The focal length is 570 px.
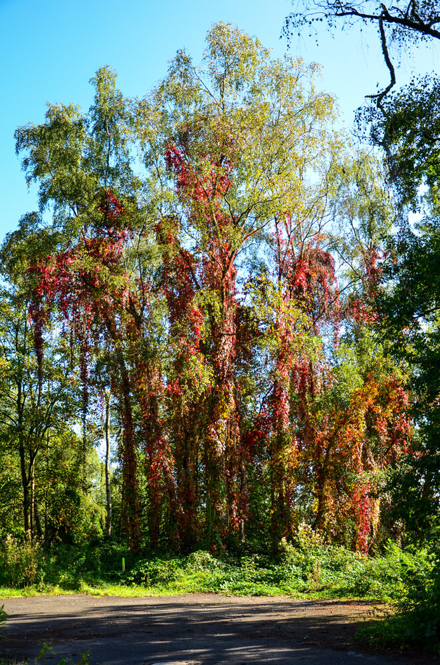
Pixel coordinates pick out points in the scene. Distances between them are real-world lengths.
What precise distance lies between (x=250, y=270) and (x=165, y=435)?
27.0 feet

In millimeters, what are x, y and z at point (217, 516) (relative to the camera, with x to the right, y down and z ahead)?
(-91, 5597, 17328)

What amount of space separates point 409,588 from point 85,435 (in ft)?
58.6

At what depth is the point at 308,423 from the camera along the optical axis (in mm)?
20578

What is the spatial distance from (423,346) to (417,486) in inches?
92.0

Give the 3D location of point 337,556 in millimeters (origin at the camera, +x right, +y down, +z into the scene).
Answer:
(3312, 6288, 15945)

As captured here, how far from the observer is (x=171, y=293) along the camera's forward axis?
808 inches

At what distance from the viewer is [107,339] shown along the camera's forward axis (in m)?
20.2

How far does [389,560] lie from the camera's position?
488 inches

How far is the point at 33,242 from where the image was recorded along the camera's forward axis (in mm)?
18109

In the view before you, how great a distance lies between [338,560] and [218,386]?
6042mm

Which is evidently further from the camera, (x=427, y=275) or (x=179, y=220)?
(x=179, y=220)

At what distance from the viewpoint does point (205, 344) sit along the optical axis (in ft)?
62.3

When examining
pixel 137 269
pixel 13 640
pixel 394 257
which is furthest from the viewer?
pixel 137 269

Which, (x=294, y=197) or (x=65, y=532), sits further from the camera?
(x=65, y=532)

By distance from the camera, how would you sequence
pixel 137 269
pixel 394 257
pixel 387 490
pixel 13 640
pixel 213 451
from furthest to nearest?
pixel 137 269 > pixel 213 451 > pixel 394 257 > pixel 387 490 > pixel 13 640

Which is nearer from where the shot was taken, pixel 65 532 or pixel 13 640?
pixel 13 640

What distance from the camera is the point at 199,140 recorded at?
62.5 ft

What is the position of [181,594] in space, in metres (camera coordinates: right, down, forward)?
(-0.95, 6.41, 13.95)

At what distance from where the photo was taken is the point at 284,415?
757 inches

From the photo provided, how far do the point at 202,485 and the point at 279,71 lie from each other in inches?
606

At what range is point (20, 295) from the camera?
2200cm

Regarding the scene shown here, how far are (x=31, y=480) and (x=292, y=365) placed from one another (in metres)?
11.7
